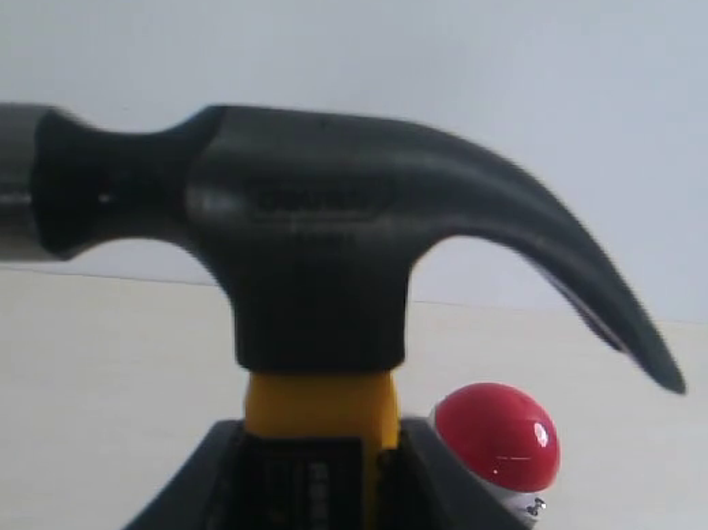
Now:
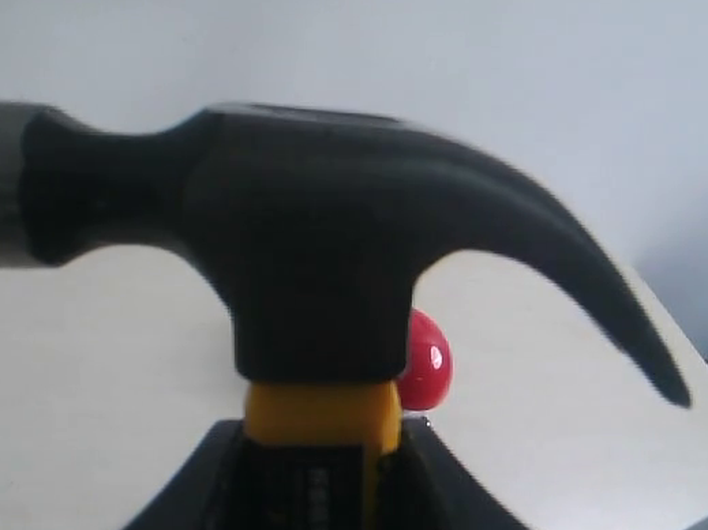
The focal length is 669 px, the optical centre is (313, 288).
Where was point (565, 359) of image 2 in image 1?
[672, 427]
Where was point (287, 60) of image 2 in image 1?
hidden
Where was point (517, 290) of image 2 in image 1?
[606, 361]
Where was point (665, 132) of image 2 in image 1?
out of view
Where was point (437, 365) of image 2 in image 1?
[543, 443]
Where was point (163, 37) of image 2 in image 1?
hidden
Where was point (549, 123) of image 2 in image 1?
[611, 192]
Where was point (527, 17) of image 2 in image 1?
[574, 97]
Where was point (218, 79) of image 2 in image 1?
hidden
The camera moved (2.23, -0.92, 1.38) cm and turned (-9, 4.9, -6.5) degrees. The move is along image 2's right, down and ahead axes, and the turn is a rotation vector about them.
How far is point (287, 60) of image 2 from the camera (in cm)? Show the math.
In image 1: hidden, so can't triangulate
Estimated depth ~ 50.8 cm
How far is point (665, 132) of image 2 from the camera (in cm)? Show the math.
In image 1: out of view, so can't triangulate
Estimated depth ~ 71.6 cm
